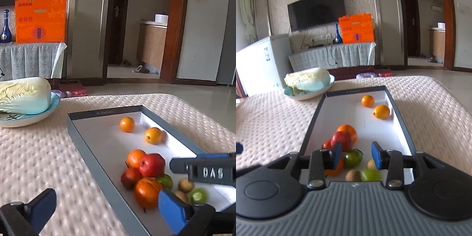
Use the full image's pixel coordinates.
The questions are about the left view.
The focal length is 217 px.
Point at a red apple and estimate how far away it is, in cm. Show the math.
Position in the image: (152, 165)
Endpoints: (152, 153), (152, 177)
Apparent span = 177 - 153 = 24 px
True span ≈ 3.1 cm
Distance from the camera = focal length * true span / apparent span = 217 * 3.1 / 24 = 28.0 cm
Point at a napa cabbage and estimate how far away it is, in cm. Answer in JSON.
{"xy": [13, 99], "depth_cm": 43.1}
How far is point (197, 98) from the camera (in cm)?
236.9
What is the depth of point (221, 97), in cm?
257.6
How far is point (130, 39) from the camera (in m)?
3.362
